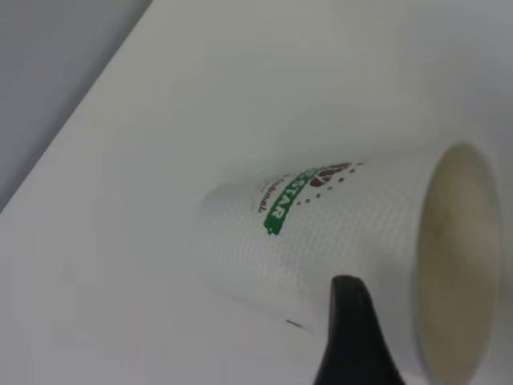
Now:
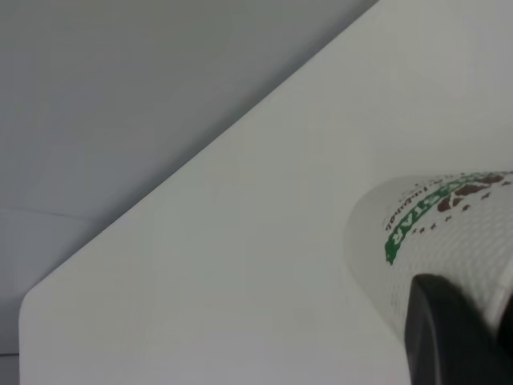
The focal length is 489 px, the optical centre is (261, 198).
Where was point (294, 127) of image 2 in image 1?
[98, 149]
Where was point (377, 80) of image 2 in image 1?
[155, 94]
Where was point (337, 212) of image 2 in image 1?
[149, 217]
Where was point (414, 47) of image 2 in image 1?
[176, 61]
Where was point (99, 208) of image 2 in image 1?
out of view
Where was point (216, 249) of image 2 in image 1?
[55, 278]
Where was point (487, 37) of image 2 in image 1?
[226, 45]
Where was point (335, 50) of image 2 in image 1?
[116, 72]
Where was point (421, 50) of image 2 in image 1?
[182, 63]
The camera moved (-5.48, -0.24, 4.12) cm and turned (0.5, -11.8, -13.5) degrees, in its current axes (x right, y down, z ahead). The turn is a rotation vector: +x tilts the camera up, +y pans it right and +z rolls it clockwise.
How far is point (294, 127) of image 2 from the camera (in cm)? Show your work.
Match in image 1: (98, 149)
Lens distortion: small
Corrected for the turn = (98, 149) rotated by (-0.5, 11.8, 13.5) degrees = (218, 132)
Disparity in x = 218 - 294 = -76 px
Pixels from centre = 218 - 261 = -43 px
Depth = (focal length * move right - pixels from centre * move ahead) / disparity = (489 * (-5.48) - (-43) * 4.12) / (-76) = (-2679.72 - (-177.16)) / (-76) = -2502.56 / (-76) = 32.9 cm
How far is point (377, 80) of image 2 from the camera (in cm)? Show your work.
Match in image 1: (155, 94)
Lens distortion: small
Corrected for the turn = (155, 94) rotated by (-0.5, 11.8, 13.5) degrees = (282, 90)
Disparity in x = 282 - 377 = -95 px
Pixels from centre = 282 - 261 = 21 px
Depth = (focal length * move right - pixels from centre * move ahead) / disparity = (489 * (-5.48) - 21 * 4.12) / (-95) = (-2679.72 - 86.52) / (-95) = -2766.24 / (-95) = 29.1 cm
